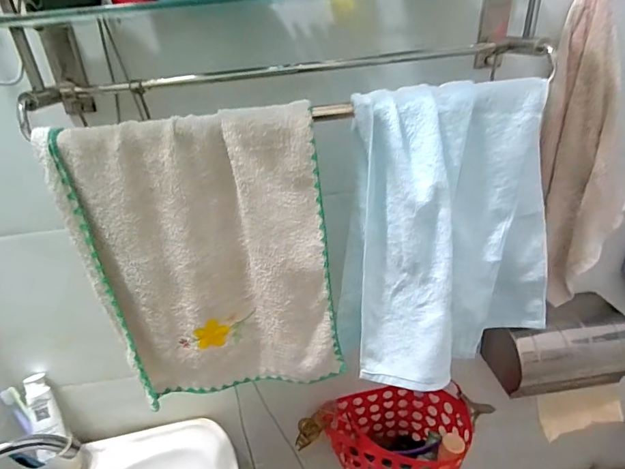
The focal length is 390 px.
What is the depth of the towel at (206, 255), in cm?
44.9
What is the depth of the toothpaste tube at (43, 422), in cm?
65.6
